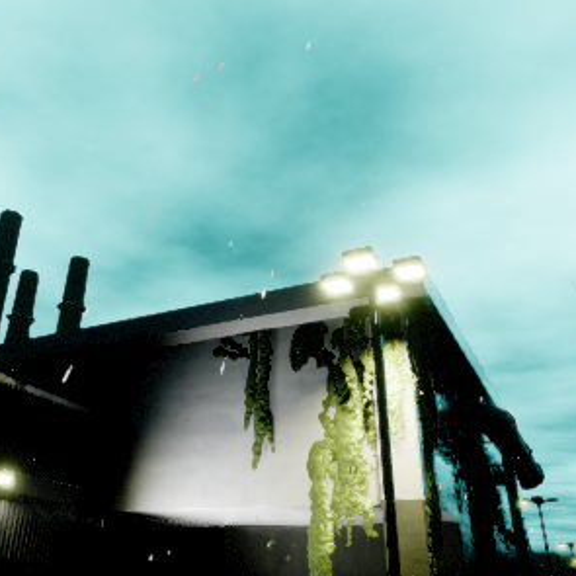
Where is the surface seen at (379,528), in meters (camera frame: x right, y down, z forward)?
(2.59, 7.18, 19.12)

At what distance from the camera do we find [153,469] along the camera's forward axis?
723 inches

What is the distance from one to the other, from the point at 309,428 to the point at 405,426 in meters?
2.71

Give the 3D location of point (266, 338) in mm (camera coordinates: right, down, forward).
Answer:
(-729, 1567, 18477)

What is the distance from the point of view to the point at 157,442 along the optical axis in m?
18.7

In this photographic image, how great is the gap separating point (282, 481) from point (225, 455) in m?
1.89

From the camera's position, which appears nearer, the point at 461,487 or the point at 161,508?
the point at 161,508

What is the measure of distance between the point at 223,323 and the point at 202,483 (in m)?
4.53

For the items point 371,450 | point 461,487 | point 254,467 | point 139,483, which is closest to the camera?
point 371,450

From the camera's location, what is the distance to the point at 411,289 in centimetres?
1636

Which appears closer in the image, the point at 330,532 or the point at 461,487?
the point at 330,532

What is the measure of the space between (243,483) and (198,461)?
5.29 feet

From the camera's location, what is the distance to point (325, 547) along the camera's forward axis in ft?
50.4

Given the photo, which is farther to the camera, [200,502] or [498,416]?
[498,416]

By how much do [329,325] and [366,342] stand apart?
1607 millimetres

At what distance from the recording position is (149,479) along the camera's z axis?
1829 cm

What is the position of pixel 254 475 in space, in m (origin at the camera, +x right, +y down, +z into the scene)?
(-0.99, 5.12, 17.01)

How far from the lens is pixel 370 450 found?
1607 centimetres

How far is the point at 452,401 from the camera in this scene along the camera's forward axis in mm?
23013

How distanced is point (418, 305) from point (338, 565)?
827cm

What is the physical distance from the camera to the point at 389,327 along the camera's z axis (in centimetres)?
1654

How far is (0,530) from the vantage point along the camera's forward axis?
587 inches

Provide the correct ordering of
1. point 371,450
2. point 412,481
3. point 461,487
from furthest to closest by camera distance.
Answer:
point 461,487, point 371,450, point 412,481
